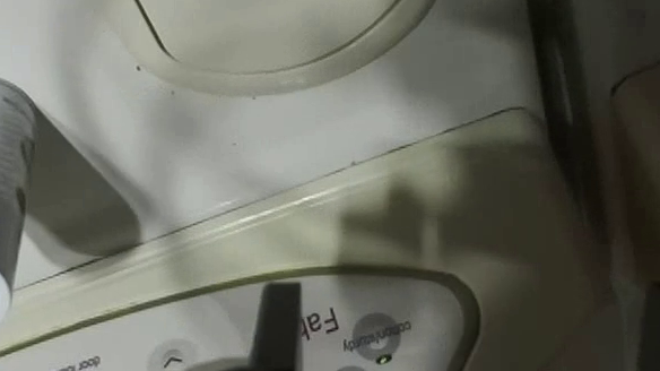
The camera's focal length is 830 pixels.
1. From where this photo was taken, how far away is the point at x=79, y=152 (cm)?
31.7cm
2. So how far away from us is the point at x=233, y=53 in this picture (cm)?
29.9cm
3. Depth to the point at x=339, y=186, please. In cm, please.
33.8cm
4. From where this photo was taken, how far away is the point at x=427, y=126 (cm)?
33.6cm
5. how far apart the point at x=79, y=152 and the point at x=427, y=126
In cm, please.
13.7cm
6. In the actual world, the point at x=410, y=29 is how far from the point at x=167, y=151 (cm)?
10.4cm
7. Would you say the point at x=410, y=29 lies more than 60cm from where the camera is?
No
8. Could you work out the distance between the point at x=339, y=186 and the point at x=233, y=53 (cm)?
7.3cm
